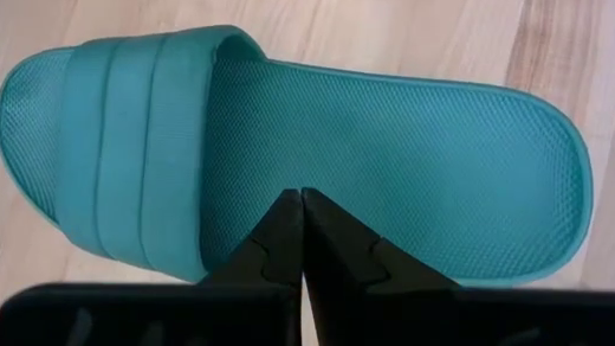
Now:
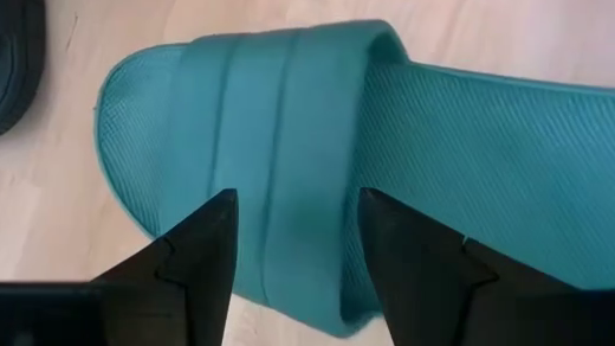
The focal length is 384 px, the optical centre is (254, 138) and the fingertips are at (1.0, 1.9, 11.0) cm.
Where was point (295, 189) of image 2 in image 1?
[162, 172]
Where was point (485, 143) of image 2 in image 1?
[324, 124]
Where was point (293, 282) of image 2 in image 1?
[165, 248]
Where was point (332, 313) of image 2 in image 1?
[196, 269]
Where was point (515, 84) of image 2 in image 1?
[345, 75]
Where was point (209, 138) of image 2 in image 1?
[95, 131]
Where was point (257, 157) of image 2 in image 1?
[133, 146]
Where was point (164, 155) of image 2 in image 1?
[60, 149]
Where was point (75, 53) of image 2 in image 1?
out of view
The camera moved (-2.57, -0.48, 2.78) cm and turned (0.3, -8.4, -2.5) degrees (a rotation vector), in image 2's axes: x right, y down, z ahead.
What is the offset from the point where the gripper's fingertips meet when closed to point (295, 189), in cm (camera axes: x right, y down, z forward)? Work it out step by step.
Match in image 1: (162, 172)
Lens distortion: small
Corrected for the turn = (162, 172) rotated by (-0.3, 8.4, 2.5) degrees = (218, 170)
Shift in x = 218 - 295 = -77 px
Pixels from centre = 218 - 254 = -36 px
Depth = (focal length * move right - pixels from centre * move ahead) / shift = (384 * (-2.57) - (-36) * 2.78) / (-77) = (-986.88 - (-100.08)) / (-77) = -886.8 / (-77) = 11.5 cm
Right of the camera = (x - centre x) * depth / focal length = (295 - 254) * 11.5 / 384 = 1.2 cm
Down from the camera = (y - centre y) * depth / focal length = (189 - 138) * 11.5 / 384 = 1.5 cm
From the fingertips = (right, down, depth) - fingertips = (1.2, 1.5, 11.5) - (1.0, 1.9, 11.0) = (0.2, -0.4, 0.5) cm
Would the fingertips close on that exact spot? maybe
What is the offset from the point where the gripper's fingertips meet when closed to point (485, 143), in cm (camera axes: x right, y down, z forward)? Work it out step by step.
Match in image 1: (324, 124)
Lens distortion: small
Corrected for the turn = (324, 124) rotated by (-0.3, 8.4, 2.5) degrees = (385, 130)
Shift in x = 385 - 485 = -100 px
Pixels from centre = 385 - 254 = 131 px
Depth = (focal length * move right - pixels from centre * move ahead) / shift = (384 * (-2.57) - 131 * 2.78) / (-100) = (-986.88 - 364.18) / (-100) = -1351.06 / (-100) = 13.5 cm
Right of the camera = (x - centre x) * depth / focal length = (485 - 254) * 13.5 / 384 = 8.1 cm
Down from the camera = (y - centre y) * depth / focal length = (143 - 138) * 13.5 / 384 = 0.2 cm
From the fingertips = (right, down, depth) - fingertips = (8.1, 0.2, 13.5) - (1.0, 1.9, 11.0) = (7.1, -1.7, 2.5) cm
Would the fingertips close on that exact spot? no
